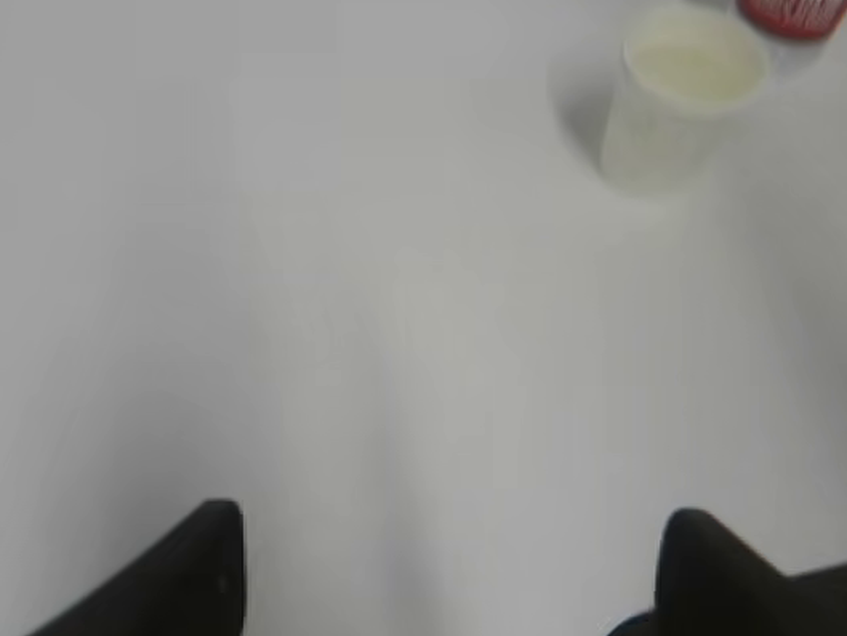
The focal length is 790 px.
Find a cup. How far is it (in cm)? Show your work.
Position in the image: (694, 63)
Opposite edges: (617, 89), (736, 114)
Apparent size = sqrt((736 - 617)^2 + (114 - 89)^2) = 122 px
Physical size: about 5.7 cm
Depth = focal length * physical size / apparent size = 790 * 5.7 / 122 = 36.9 cm
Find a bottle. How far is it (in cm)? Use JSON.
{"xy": [801, 8], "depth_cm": 45.9}
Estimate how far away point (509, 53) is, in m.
0.498
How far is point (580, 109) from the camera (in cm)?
47.7
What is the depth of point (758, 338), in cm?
40.2
